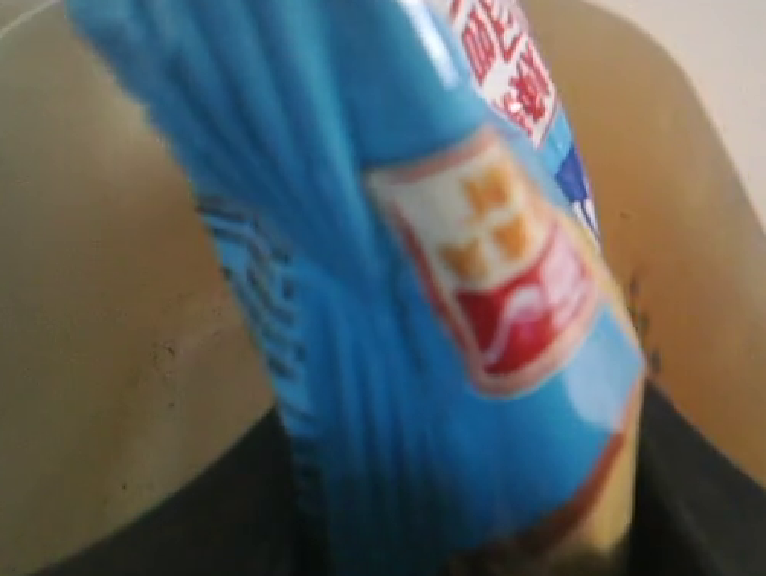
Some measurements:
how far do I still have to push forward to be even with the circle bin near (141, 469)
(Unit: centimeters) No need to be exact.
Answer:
11 centimetres
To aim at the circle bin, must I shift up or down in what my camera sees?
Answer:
Down
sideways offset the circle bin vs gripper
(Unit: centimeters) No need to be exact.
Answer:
11 centimetres to the left
